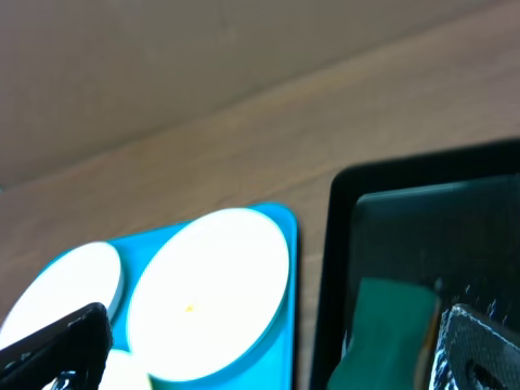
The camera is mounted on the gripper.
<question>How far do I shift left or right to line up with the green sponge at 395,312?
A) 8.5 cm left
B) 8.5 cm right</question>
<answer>B) 8.5 cm right</answer>
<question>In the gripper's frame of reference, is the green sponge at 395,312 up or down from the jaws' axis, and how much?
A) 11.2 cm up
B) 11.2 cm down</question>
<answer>B) 11.2 cm down</answer>
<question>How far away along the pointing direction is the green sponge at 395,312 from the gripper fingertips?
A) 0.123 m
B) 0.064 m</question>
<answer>A) 0.123 m</answer>
